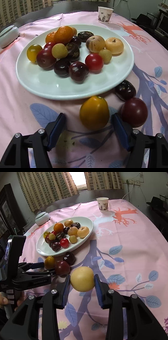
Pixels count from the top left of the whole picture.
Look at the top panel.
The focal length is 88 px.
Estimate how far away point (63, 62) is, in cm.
13.3
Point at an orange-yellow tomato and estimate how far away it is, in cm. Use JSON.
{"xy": [94, 112], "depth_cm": 9.2}
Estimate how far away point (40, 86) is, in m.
0.129
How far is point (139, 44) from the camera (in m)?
0.225
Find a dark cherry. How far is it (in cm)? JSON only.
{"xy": [125, 90], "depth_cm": 11.9}
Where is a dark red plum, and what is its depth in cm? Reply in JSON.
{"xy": [134, 112], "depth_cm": 9.5}
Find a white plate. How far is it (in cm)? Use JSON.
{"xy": [38, 86], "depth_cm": 12.9}
